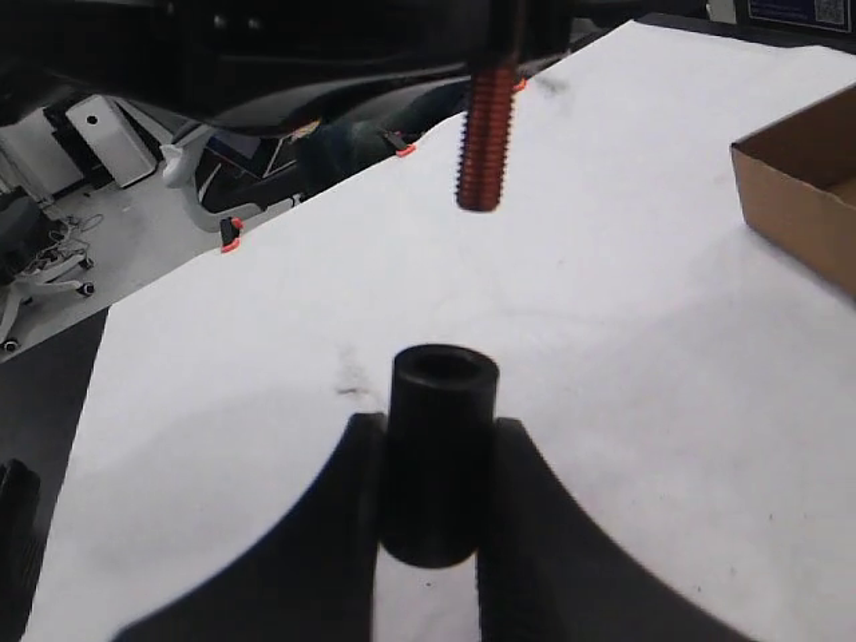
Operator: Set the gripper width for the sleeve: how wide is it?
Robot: That'd be about 1.7 centimetres.
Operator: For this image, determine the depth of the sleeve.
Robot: Close to 10.3 centimetres.
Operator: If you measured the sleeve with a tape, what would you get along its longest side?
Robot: It's 3.6 centimetres long.
